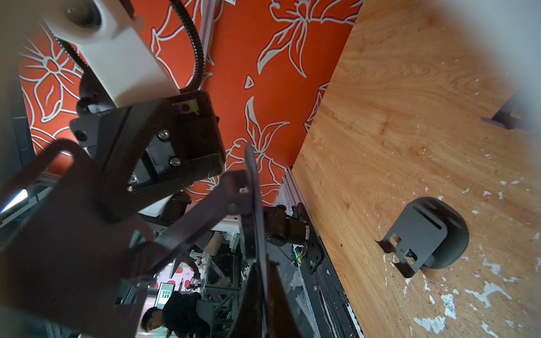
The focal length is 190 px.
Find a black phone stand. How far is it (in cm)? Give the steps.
Location: (421, 237)
Edges: (393, 264), (456, 211)
Apparent size = √((456 - 393)² + (264 - 211)²) = 82 px
Physical size ≈ 11.2 cm
Depth = focal length · physical size / apparent size = 190 · 11.2 / 82 = 26.0 cm
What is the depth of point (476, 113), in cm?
23.8
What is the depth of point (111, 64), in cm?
12.1
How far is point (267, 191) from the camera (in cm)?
86.8
